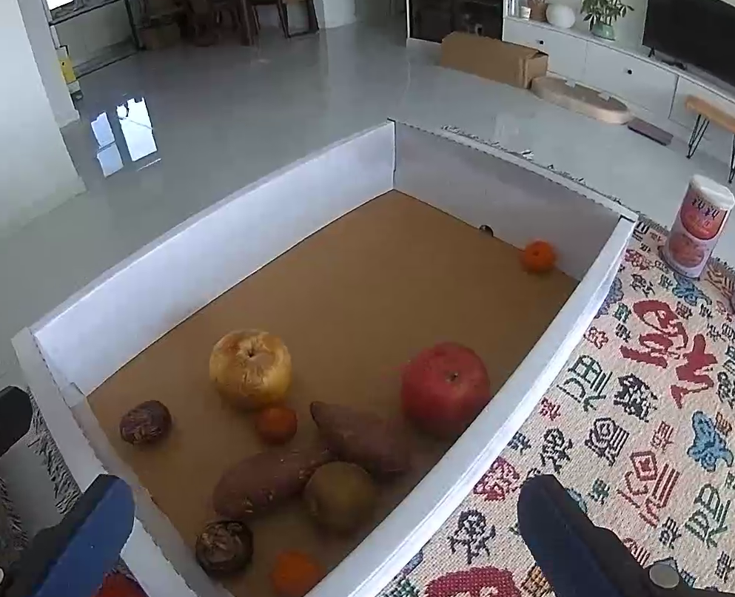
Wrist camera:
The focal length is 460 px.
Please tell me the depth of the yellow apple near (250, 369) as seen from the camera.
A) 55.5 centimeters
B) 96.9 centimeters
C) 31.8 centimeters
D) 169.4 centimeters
C)

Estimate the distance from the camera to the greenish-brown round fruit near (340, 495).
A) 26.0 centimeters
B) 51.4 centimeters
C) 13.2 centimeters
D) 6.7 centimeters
A)

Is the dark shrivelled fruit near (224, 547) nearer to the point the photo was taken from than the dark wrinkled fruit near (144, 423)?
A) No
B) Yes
B)

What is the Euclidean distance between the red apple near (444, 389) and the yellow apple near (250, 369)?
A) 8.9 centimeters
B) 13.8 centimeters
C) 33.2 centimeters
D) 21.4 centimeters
B)

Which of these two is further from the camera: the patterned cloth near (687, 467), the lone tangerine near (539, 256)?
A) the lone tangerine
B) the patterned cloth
A)

